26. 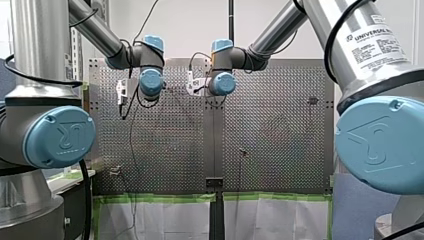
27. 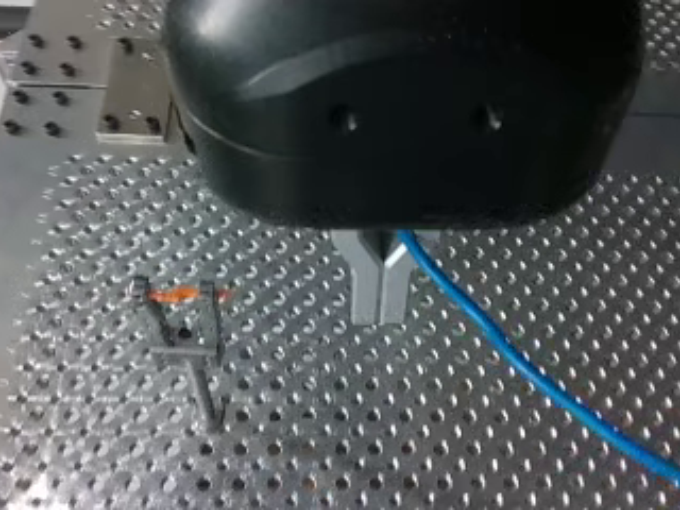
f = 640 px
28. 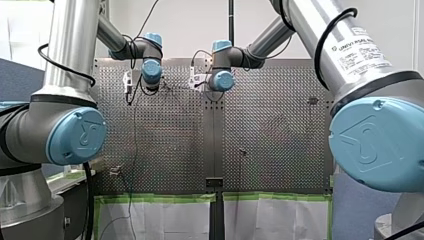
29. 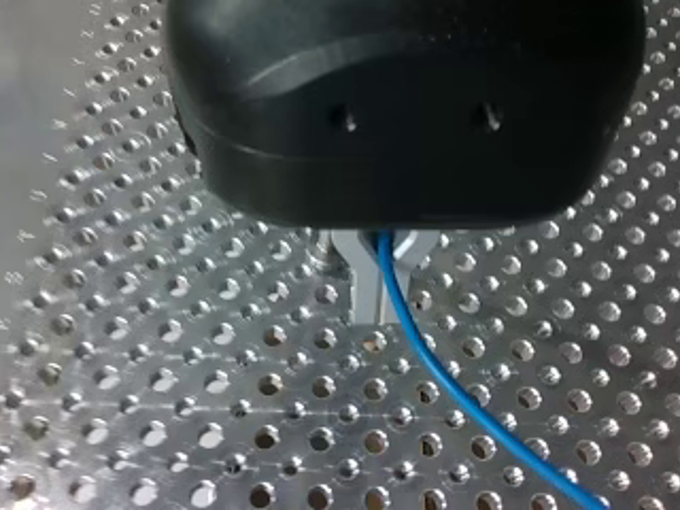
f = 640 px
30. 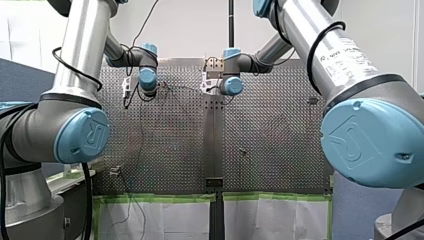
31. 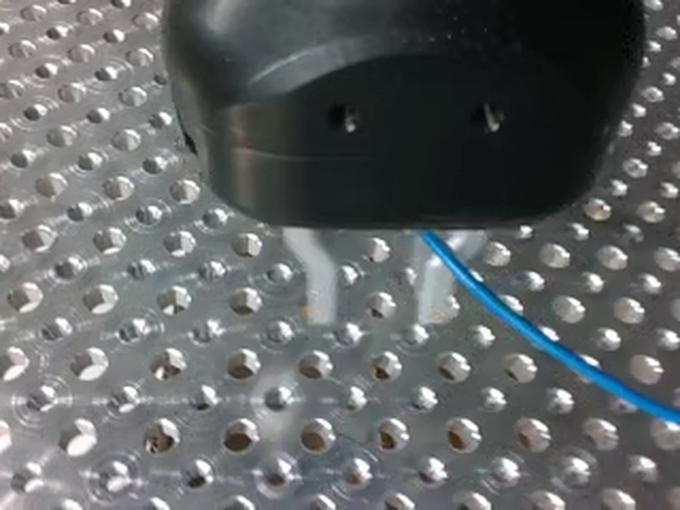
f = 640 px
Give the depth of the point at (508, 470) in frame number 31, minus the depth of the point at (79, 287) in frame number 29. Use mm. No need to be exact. -83 mm.
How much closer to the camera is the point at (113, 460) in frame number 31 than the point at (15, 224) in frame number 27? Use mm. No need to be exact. 280 mm.
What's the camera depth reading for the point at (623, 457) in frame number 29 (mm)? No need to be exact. Roughly 242 mm.
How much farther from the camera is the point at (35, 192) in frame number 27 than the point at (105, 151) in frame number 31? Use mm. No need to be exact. 242 mm.
